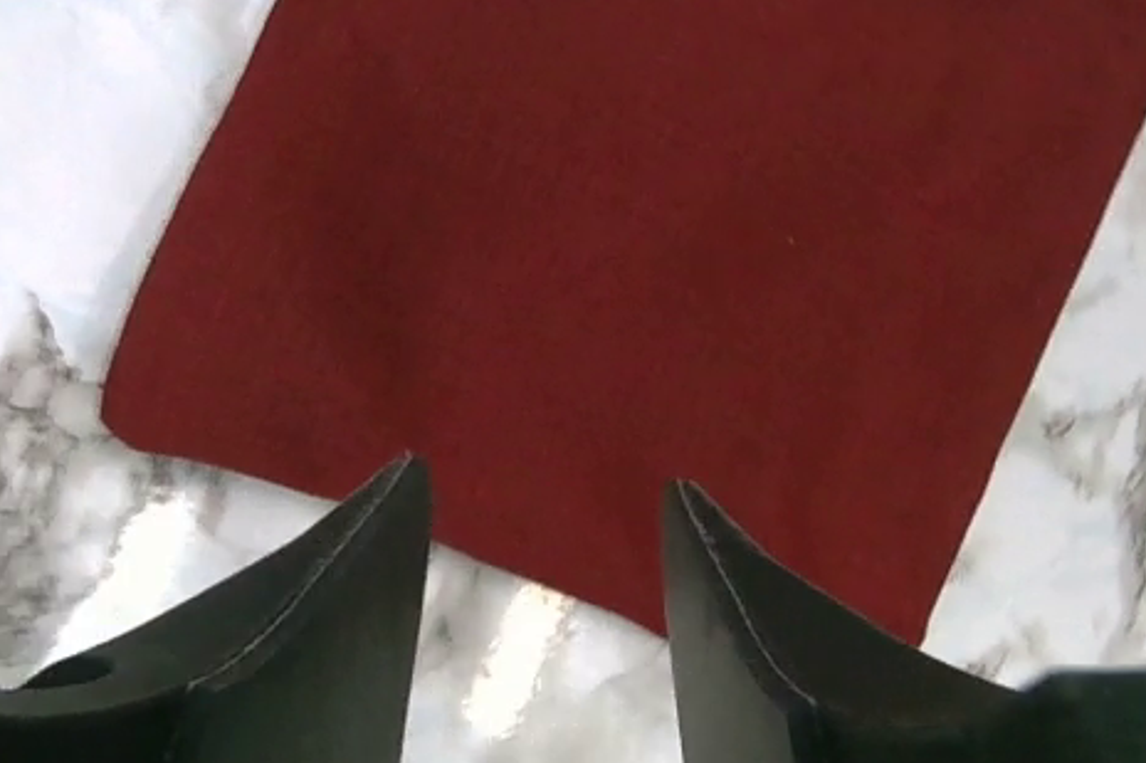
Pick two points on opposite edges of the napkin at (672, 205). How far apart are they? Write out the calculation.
Actual size ≈ 25.6 cm
Opposite edges: (264, 29), (1035, 362)
Size in pixels = sqrt((1035 - 264)^2 + (362 - 29)^2) = 840 px
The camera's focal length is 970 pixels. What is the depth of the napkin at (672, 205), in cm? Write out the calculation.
Depth = focal length * actual size / size in pixels = 970 * 25.6 / 840 = 29.6 cm
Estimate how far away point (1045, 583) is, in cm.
33.1
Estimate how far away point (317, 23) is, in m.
0.256
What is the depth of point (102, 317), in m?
0.247
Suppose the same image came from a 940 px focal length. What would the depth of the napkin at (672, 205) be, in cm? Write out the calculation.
Depth = focal length * actual size / size in pixels = 940 * 25.6 / 840 = 28.6 cm
